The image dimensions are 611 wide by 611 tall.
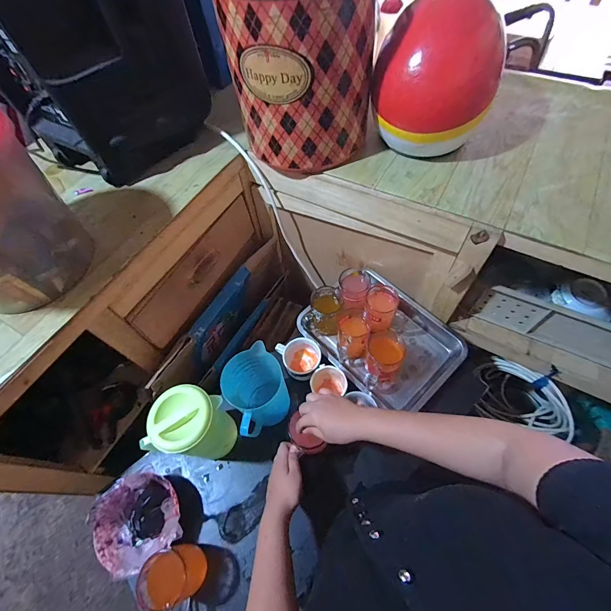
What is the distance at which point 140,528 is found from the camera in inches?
23.52

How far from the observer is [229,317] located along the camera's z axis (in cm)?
95.0

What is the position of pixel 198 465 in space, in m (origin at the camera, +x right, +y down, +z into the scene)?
(-0.229, 0.343, 0.690)

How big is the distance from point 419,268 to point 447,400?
0.306m

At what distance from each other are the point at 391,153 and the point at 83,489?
980 mm

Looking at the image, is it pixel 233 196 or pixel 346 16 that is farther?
pixel 233 196

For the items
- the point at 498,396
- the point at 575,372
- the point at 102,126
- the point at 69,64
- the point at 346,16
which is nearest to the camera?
the point at 346,16

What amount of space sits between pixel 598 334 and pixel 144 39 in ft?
3.537

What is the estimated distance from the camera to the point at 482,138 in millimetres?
708

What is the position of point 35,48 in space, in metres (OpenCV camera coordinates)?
(-0.421, -0.401, 0.503)

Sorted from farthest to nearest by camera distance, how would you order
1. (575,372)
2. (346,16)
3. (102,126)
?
(575,372), (102,126), (346,16)

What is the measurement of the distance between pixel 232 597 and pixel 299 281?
77.8 cm

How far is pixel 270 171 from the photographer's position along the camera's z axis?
2.415 ft

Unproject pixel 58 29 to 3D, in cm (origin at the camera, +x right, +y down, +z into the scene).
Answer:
(-38.8, -43.2, 50.6)

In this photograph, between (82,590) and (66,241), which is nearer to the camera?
(66,241)

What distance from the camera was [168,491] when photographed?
2.058 ft

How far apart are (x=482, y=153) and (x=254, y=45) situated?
0.497 metres

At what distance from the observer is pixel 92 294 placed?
0.576 meters

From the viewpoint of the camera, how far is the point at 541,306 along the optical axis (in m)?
0.722

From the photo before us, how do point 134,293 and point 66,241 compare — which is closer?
point 66,241

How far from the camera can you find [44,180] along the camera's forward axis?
0.520 metres

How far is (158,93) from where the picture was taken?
626 millimetres

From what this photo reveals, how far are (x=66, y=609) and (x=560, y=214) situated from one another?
1890 millimetres
